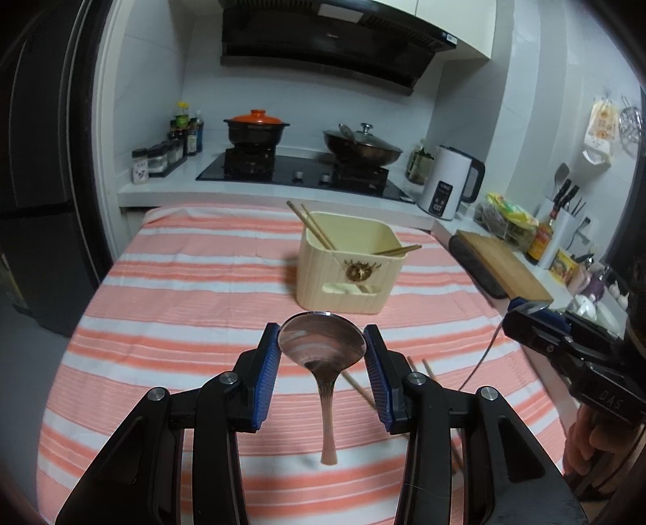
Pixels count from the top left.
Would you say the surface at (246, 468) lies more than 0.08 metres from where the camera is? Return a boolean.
true
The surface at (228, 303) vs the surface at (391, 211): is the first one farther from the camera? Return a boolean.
false
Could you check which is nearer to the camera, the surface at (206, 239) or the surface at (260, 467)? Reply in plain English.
That's the surface at (260, 467).
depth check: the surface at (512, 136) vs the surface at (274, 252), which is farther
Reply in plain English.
Farther: the surface at (512, 136)
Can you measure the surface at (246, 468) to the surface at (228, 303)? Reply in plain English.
My estimate is 0.242 metres.
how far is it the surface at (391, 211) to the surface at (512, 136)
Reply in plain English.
About 0.611 metres.
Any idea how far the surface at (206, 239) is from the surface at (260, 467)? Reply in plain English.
I'd say 0.431 metres.
